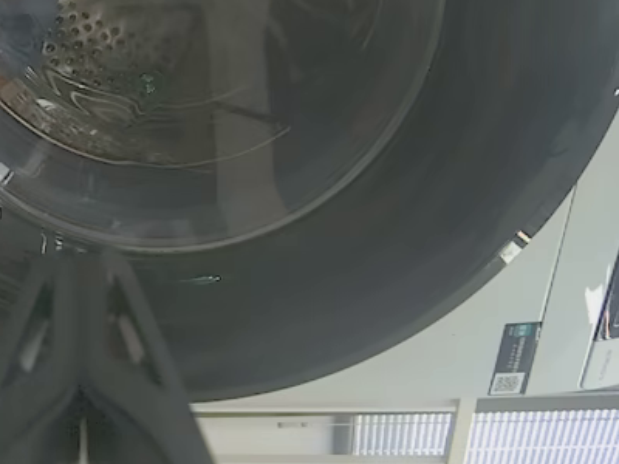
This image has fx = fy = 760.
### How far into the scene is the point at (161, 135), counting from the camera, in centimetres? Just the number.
43.6

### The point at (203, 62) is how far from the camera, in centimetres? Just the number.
41.7

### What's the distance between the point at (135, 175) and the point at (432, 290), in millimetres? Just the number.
175

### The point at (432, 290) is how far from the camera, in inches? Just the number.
17.2

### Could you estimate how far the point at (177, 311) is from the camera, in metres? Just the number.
0.437

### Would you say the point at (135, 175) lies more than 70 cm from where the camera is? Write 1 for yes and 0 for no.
0

